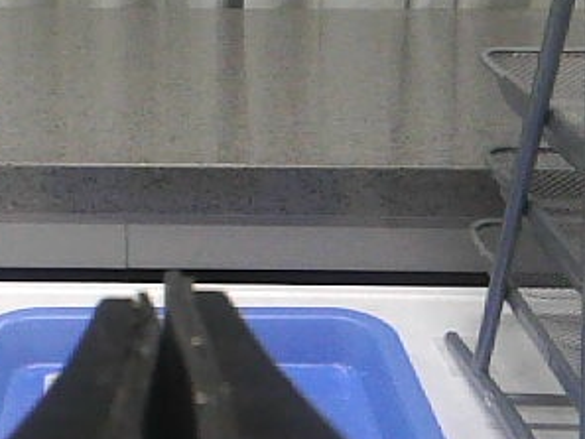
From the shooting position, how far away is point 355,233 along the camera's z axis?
2.449 ft

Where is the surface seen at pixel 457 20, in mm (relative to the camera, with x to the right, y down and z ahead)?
(197, -240, 1184)

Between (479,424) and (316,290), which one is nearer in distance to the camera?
(479,424)

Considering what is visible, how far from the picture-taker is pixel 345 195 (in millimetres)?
729

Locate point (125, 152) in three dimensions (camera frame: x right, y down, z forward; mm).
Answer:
(-127, -50, 727)

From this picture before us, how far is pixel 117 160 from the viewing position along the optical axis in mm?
708

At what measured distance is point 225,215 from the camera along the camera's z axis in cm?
72.9

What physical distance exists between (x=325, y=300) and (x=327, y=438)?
647mm

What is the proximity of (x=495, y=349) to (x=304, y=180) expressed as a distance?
173 millimetres

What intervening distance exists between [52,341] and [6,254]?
135 mm

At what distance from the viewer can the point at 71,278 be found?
0.737 m

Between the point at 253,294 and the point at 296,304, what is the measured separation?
33 mm

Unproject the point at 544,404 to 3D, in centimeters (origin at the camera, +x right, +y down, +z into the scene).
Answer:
(14.4, 10.6, 60.5)

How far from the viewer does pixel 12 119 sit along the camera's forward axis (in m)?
0.788

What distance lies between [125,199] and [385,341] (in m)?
0.222

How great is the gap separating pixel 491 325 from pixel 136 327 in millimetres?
516

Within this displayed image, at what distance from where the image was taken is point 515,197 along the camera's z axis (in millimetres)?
553

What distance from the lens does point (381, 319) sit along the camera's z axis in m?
0.641

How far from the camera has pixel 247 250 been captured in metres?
0.747
